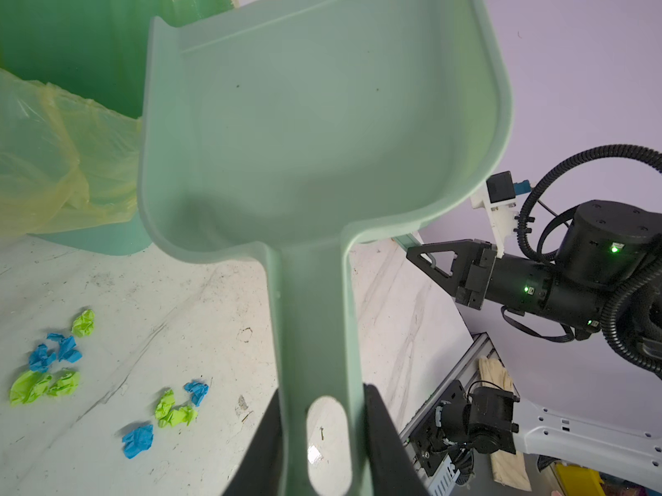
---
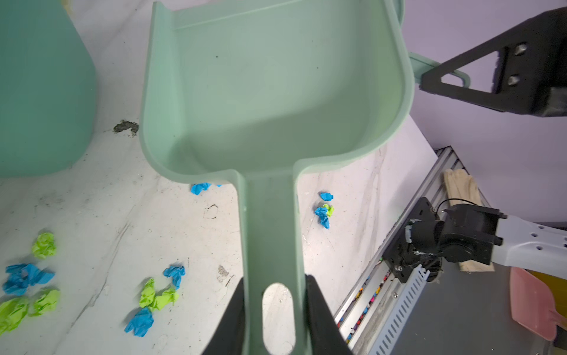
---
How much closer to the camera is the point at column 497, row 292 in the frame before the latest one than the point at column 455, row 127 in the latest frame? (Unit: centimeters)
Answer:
23.3cm
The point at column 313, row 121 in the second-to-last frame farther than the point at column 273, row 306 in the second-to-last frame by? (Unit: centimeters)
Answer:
About 5.8cm
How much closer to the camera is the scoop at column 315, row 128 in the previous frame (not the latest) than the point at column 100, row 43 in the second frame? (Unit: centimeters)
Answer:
16.8cm
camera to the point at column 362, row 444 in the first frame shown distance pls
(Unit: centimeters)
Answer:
About 7.1cm
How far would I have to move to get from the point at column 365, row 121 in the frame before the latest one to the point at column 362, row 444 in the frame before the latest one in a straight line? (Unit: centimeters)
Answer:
About 12.1cm
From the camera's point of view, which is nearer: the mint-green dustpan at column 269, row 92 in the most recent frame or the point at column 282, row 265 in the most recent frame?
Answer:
The point at column 282, row 265 in the most recent frame
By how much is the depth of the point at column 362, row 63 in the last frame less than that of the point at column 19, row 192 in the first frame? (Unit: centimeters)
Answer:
3.6cm
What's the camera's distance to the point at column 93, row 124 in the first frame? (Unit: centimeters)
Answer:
About 16.0cm
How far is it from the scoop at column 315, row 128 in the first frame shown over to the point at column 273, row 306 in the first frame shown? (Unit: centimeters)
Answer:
About 9.2cm
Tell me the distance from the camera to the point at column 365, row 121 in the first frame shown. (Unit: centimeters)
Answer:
About 13.4cm
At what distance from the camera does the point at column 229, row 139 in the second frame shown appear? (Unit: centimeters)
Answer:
About 13.6cm
